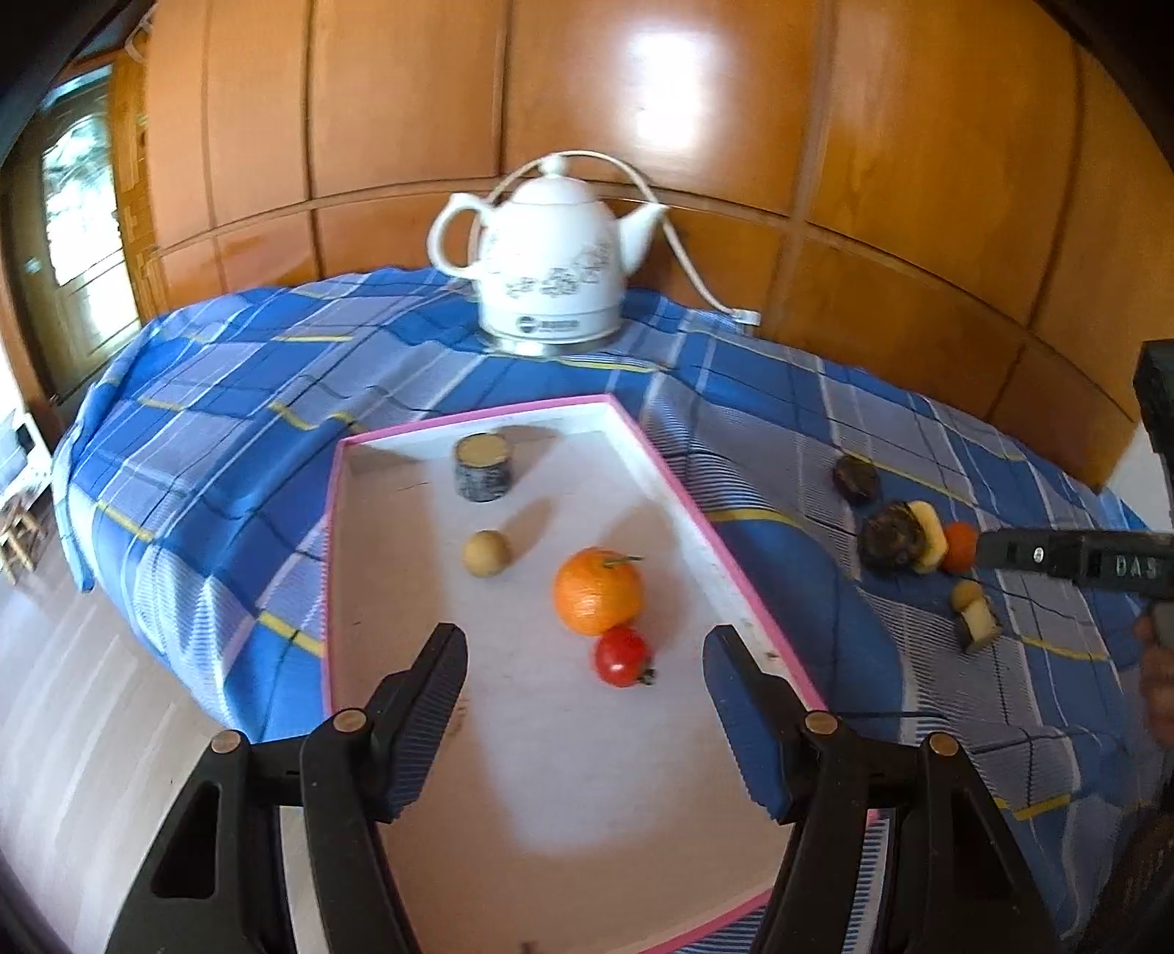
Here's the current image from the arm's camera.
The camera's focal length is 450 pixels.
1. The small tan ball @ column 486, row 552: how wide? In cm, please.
2.5cm or so.
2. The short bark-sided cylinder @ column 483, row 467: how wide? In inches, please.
That'd be about 1.3in.
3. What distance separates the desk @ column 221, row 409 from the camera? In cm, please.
Roughly 34.9cm.
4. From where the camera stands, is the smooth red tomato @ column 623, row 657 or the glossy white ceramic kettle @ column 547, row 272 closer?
That's the smooth red tomato.
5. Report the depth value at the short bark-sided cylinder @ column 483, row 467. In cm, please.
Around 25.2cm.
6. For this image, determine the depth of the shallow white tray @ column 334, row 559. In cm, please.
About 20.2cm.
